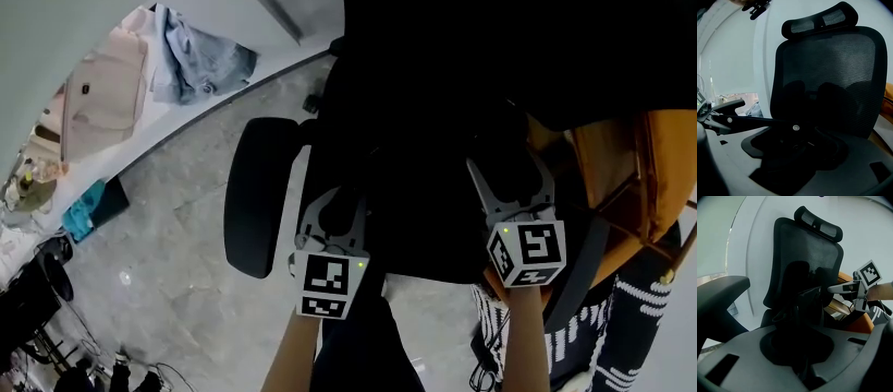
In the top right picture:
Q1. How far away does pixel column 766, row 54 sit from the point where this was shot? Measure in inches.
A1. 13.8 in

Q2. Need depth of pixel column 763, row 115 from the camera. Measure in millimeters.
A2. 510 mm

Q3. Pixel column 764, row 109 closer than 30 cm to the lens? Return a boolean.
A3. false

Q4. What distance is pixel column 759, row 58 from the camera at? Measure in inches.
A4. 14.0 in

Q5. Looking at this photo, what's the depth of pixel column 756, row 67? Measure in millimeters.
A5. 375 mm

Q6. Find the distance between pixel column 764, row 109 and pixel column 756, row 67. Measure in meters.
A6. 0.373 m

